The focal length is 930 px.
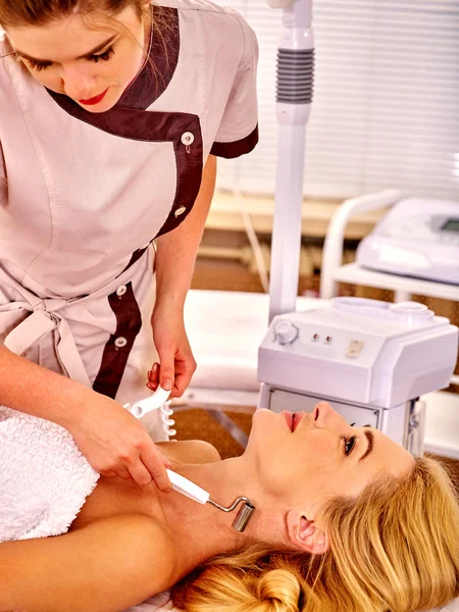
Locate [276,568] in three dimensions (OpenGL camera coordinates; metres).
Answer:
(0.08, -0.44, -1.56)

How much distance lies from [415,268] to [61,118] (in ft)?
5.80

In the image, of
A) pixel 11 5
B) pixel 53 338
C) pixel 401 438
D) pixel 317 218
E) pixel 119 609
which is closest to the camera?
pixel 11 5

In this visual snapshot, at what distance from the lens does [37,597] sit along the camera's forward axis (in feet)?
4.38

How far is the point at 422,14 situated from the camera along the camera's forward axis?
377 cm

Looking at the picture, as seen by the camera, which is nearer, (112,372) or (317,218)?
(112,372)

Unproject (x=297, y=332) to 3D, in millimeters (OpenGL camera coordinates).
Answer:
(149, -57, -2041)

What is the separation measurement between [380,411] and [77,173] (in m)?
0.85

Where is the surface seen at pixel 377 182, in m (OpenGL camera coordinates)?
(0.64, 0.54, -4.01)

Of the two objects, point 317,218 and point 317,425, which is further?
point 317,218

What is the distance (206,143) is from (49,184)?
0.32 meters

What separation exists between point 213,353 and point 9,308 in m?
0.94

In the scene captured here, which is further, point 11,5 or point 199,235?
point 199,235

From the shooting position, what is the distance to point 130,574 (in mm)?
1416

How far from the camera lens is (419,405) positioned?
2109 millimetres

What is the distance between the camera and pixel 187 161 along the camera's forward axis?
162cm

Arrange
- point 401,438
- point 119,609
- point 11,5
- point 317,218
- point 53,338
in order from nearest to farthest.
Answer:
point 11,5
point 119,609
point 53,338
point 401,438
point 317,218

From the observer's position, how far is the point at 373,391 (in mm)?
1936

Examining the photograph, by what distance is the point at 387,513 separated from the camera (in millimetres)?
1585

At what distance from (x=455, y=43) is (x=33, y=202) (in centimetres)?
276

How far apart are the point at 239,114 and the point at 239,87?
0.06 meters

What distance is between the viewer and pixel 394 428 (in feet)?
6.57

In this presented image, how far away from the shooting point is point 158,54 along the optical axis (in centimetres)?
154
